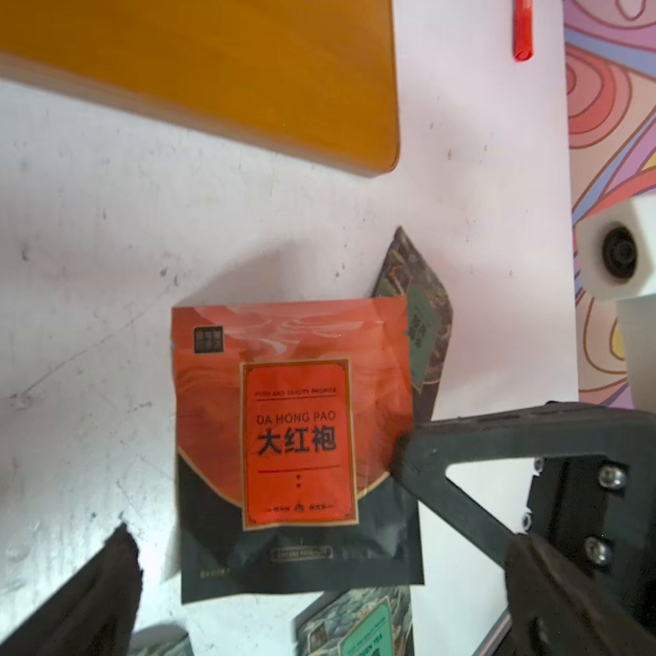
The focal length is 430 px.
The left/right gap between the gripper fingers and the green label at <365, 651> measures 20mm to the right.
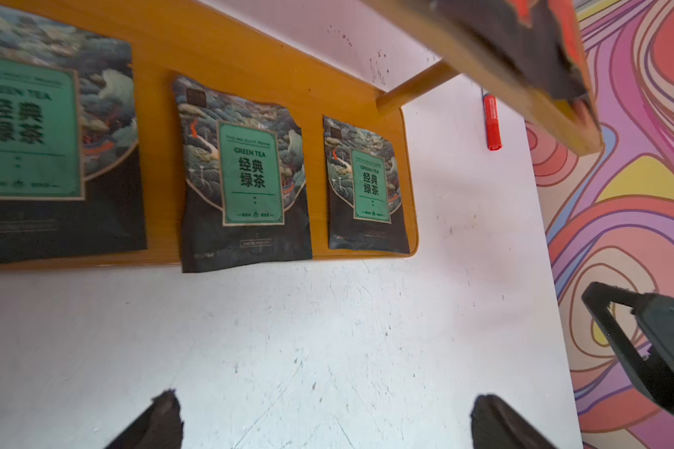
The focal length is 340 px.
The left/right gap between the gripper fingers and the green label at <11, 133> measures 112mm to the left.
